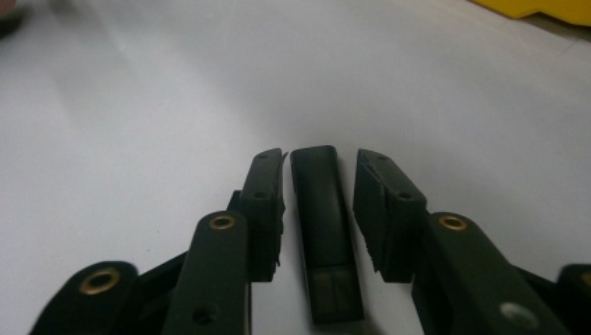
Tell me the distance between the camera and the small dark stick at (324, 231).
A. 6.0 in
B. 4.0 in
B. 4.0 in
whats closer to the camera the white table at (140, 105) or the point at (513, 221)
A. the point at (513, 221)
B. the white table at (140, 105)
A. the point at (513, 221)
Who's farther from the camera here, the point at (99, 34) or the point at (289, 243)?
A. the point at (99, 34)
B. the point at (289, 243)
A. the point at (99, 34)
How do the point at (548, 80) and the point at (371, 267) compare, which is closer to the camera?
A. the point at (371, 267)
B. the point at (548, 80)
A. the point at (371, 267)
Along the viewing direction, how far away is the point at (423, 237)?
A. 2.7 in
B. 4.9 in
A. 2.7 in
